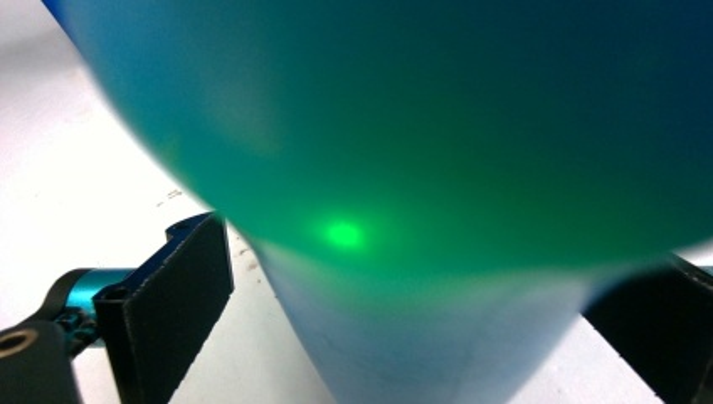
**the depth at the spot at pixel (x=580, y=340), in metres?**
~0.154 m.

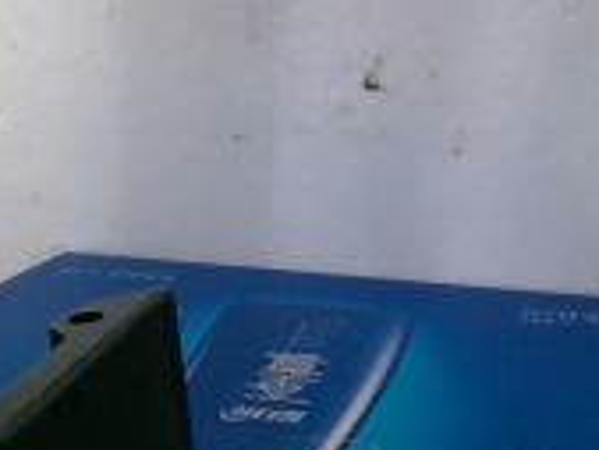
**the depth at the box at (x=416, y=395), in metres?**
~0.219 m.

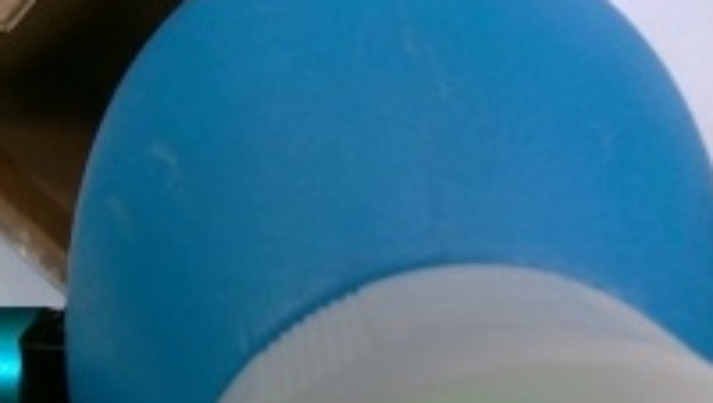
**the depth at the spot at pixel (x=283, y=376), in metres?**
~0.074 m.

